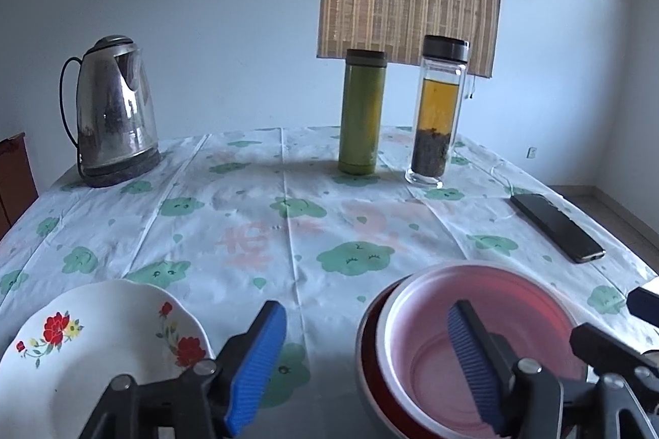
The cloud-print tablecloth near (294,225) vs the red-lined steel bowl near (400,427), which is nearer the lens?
the red-lined steel bowl
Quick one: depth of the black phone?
36.4 cm
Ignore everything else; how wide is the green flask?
5.7 cm
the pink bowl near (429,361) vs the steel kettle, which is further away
the steel kettle
